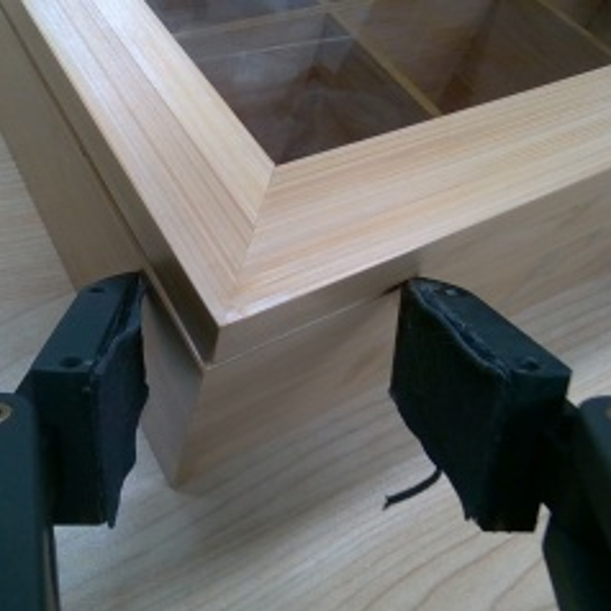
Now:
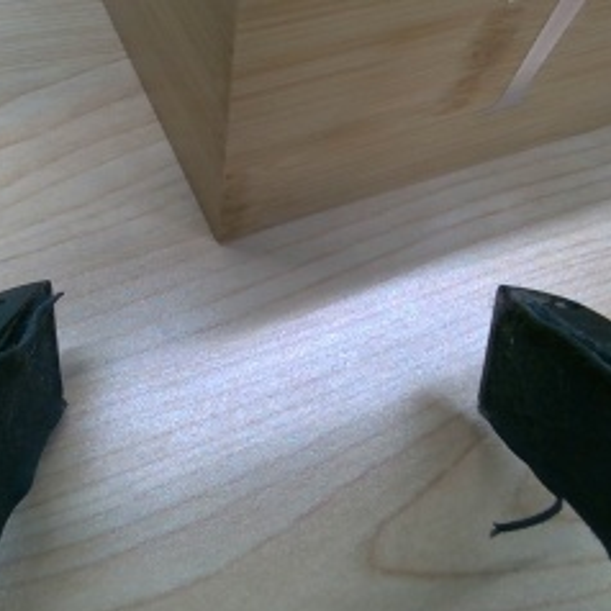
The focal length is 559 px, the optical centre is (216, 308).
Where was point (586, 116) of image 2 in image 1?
hidden
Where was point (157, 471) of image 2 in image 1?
out of view
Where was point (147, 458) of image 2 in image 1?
out of view
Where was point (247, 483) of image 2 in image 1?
out of view
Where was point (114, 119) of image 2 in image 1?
hidden
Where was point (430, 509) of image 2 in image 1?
out of view
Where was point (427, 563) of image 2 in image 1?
out of view
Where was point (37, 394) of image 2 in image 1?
on the gripper
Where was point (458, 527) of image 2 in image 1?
out of view
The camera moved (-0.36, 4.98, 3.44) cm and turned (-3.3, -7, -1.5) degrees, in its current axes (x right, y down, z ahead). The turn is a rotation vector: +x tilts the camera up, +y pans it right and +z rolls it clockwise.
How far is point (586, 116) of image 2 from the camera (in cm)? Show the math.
Match in image 1: hidden, so can't triangulate
Estimated depth ≈ 13.1 cm
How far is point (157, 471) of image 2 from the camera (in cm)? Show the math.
Match in image 1: out of view, so can't triangulate
Estimated depth ≈ 9.7 cm
